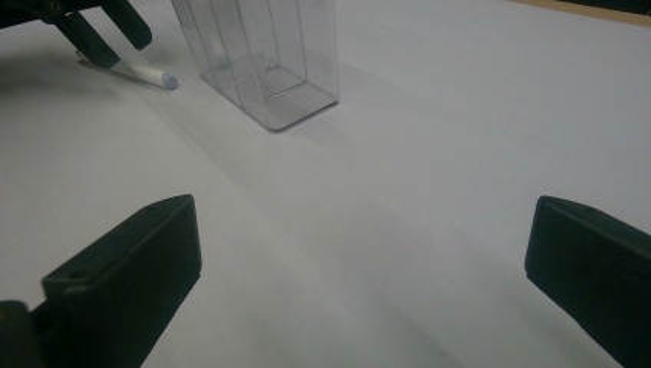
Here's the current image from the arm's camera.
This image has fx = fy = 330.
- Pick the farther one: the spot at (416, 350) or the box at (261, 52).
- The box at (261, 52)
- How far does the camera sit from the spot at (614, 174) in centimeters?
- 17.5 cm
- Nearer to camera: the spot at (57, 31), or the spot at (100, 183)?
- The spot at (100, 183)
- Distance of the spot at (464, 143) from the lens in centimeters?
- 20.1 cm
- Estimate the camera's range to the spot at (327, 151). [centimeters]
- 20.4 cm
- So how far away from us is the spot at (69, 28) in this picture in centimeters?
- 24.8 cm
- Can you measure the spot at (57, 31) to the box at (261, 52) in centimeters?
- 37.5 cm
